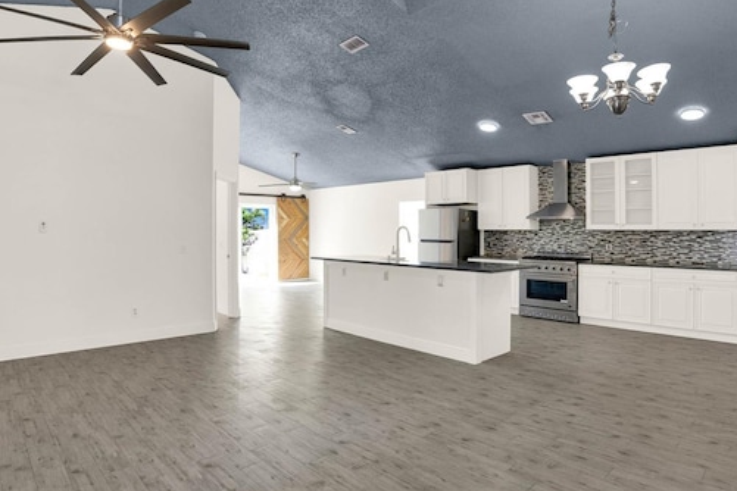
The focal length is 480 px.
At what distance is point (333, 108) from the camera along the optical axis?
714cm

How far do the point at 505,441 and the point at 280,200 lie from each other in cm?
991

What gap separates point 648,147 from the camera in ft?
20.6

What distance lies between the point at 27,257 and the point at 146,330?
4.89 ft

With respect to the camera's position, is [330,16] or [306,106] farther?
[306,106]

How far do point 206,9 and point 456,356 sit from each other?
4364 millimetres

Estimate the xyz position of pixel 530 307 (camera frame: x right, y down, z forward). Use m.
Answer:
(2.44, 0.93, 7.25)

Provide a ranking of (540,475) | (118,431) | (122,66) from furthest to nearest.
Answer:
(122,66) → (118,431) → (540,475)

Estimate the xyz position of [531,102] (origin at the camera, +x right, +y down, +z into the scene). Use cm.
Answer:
(197, -173, 572)

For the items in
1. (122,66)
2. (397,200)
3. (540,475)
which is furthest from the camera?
(397,200)

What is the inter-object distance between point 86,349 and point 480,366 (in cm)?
432

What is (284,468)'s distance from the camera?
108 inches

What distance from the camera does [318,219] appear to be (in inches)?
490

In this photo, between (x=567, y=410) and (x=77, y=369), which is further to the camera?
(x=77, y=369)

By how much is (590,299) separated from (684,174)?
201cm

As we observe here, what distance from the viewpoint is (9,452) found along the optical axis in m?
2.96

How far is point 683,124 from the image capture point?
18.2ft

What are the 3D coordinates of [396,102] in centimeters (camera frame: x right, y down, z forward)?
(38, -196, 648)

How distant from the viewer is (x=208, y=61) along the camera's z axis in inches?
255

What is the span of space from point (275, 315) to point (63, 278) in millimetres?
2989

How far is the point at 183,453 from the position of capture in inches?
115

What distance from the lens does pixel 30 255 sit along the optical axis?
17.0ft

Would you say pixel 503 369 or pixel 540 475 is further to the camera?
pixel 503 369
